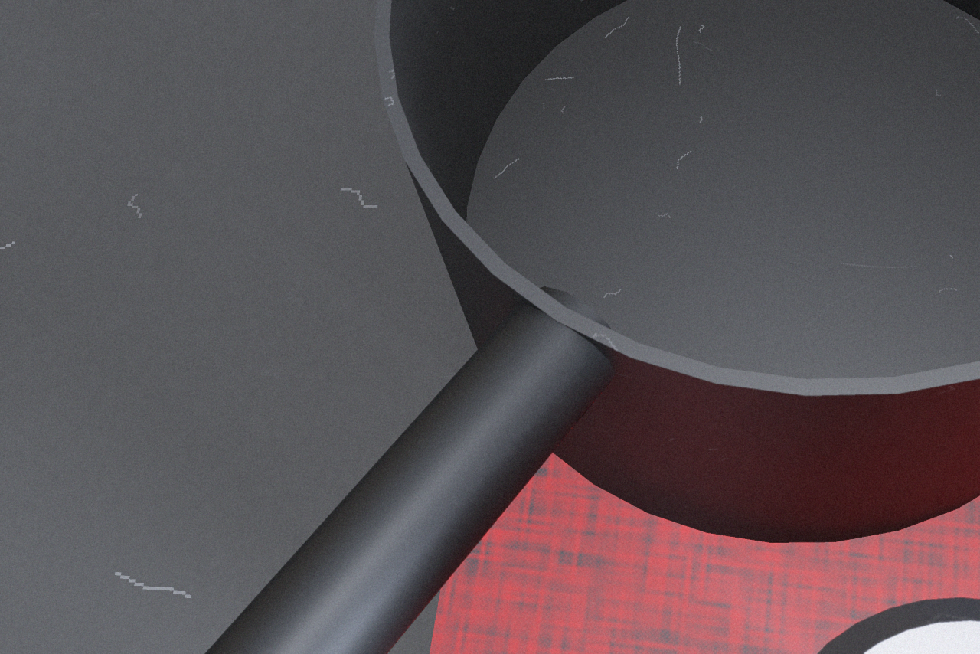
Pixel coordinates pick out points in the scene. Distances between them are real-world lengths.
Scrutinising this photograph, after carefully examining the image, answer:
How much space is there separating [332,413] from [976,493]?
0.152 metres

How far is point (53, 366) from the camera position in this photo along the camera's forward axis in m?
0.357

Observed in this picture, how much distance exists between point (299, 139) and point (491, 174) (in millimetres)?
56

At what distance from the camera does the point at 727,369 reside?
0.231 metres

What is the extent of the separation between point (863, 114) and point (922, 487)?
114 millimetres

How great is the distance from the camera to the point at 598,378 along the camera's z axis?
9.49 inches

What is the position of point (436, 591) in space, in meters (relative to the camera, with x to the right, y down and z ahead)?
(-0.009, 0.043, 0.224)

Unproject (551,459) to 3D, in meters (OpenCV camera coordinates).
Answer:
(0.015, 0.032, 0.329)

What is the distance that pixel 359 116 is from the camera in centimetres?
37.8

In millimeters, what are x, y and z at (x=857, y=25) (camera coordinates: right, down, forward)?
(97, -80, 366)

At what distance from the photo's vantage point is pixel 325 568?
214 millimetres

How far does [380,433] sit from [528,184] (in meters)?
0.075

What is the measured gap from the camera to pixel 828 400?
0.229 m

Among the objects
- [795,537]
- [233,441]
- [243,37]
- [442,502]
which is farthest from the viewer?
[243,37]

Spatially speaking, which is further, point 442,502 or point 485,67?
point 485,67

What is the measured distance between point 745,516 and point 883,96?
12.4cm

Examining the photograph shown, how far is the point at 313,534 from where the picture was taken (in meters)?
0.223

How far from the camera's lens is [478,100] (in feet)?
1.148

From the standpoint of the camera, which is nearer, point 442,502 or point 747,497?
point 442,502

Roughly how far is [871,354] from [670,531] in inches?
2.52

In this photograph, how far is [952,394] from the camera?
0.231 metres

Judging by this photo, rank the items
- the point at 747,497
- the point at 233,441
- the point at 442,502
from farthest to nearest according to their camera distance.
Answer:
the point at 233,441 > the point at 747,497 > the point at 442,502

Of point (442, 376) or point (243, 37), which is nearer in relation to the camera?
point (442, 376)
